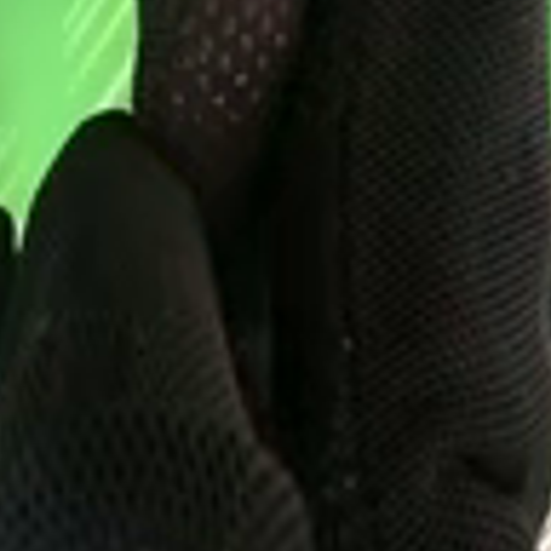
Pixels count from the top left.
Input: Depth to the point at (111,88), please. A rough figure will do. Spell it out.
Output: one hundred thirty centimetres
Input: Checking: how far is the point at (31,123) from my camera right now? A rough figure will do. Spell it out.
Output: one hundred twenty-eight centimetres
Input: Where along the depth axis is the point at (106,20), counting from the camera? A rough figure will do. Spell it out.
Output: one hundred twenty-six centimetres
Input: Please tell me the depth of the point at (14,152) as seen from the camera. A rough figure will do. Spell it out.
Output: one hundred twenty-eight centimetres
